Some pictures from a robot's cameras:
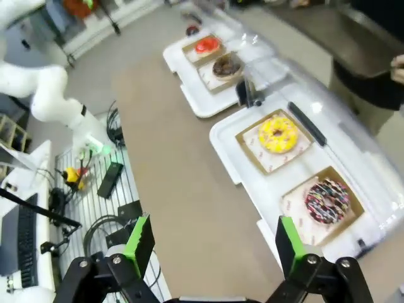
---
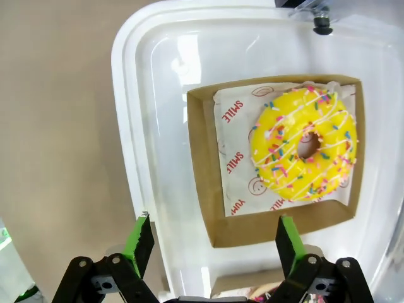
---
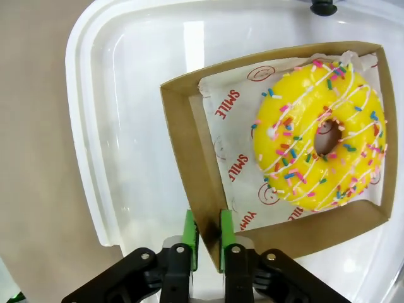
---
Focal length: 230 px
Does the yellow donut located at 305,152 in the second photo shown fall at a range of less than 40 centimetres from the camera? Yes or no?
Yes
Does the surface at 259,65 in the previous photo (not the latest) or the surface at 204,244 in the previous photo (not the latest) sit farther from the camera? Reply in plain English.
Looks like the surface at 204,244 in the previous photo (not the latest).
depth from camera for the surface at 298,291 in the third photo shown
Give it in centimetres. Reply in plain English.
7.3 centimetres, roughly.
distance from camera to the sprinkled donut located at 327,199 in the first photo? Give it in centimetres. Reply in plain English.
Estimated at 39.5 centimetres.
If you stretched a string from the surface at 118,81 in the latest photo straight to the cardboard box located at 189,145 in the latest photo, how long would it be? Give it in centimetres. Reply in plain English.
It comes to 6.2 centimetres.
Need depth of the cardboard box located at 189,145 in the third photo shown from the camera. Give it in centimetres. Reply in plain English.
The depth is 13.2 centimetres.
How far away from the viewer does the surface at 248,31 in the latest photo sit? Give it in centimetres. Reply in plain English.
It's roughly 12.1 centimetres from the lens.
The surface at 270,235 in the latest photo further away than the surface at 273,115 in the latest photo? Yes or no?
Yes
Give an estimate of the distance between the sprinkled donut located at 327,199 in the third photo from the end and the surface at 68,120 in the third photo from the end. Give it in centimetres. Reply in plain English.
About 88.7 centimetres.
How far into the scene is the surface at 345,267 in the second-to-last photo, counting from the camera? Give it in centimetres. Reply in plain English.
About 7.8 centimetres from the camera.
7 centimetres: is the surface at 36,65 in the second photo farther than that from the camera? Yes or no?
Yes
